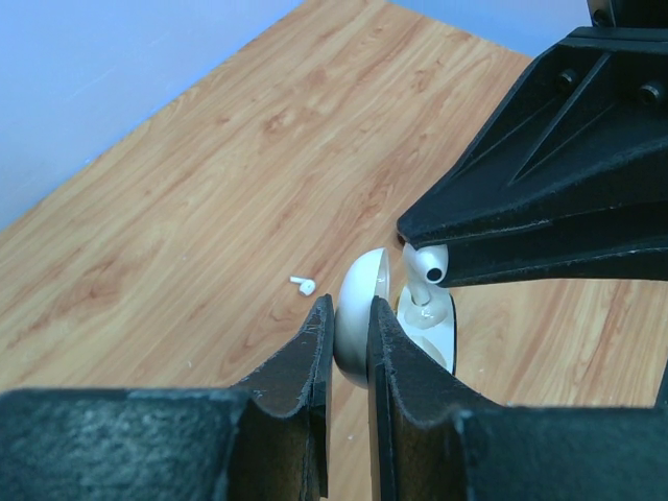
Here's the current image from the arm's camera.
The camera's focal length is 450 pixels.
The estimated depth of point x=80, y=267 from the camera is 52 centimetres.
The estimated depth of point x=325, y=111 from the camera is 65 centimetres.
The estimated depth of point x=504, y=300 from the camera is 49 centimetres.
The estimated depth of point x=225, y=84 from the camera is 68 centimetres.
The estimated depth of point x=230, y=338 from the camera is 47 centimetres.
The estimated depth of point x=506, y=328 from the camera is 47 centimetres.
